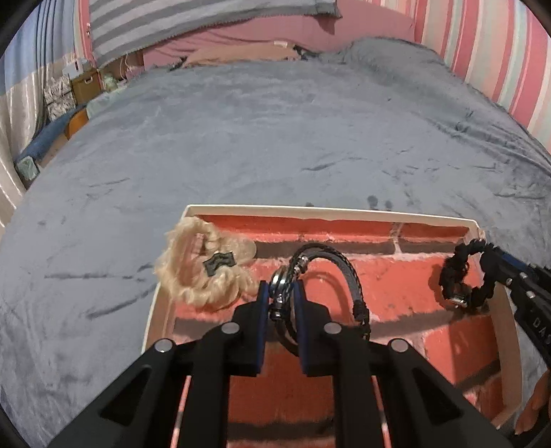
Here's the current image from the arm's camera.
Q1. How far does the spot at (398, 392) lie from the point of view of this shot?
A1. roughly 4.2 centimetres

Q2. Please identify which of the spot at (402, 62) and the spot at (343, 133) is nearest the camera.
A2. the spot at (343, 133)

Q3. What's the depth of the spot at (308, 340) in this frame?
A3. roughly 7.0 centimetres

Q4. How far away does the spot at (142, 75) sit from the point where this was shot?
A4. roughly 90.4 centimetres

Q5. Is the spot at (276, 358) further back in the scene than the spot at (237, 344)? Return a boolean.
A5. true

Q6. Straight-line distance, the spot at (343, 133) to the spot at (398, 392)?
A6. roughly 38.9 centimetres

